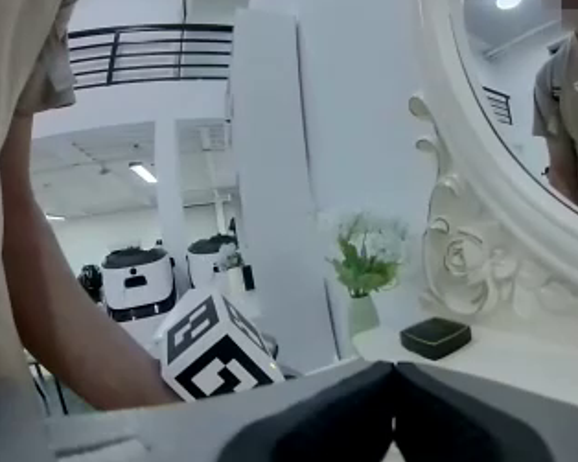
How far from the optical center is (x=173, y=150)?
3049mm

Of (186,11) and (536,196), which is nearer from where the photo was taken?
(536,196)

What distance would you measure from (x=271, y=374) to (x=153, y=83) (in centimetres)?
365.5

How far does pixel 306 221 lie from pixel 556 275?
0.883m

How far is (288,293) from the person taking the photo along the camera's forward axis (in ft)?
3.355

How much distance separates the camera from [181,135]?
10.979 ft

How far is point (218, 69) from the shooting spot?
132.48 inches

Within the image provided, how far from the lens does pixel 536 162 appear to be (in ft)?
0.662

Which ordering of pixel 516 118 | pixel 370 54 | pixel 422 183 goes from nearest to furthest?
pixel 516 118, pixel 422 183, pixel 370 54

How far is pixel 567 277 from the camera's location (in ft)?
0.525

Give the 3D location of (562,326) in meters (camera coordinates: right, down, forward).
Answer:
(0.254, 0.100, 0.174)

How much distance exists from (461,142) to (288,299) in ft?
2.817

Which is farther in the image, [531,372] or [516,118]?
[516,118]

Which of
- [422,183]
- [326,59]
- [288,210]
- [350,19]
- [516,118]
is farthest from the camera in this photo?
[288,210]

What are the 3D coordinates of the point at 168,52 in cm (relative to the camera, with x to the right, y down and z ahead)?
(-164.3, -215.2, 327.9)

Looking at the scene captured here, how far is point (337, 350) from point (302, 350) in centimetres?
14.0

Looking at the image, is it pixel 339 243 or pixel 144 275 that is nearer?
pixel 339 243

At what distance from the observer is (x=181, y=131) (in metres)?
3.302

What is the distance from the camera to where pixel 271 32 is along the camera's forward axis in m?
1.025

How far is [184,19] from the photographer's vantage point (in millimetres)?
3495

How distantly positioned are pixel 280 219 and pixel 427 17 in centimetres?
80.2

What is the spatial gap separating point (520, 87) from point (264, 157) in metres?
0.869

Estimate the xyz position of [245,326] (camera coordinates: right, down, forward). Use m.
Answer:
(-0.037, 0.077, 0.232)
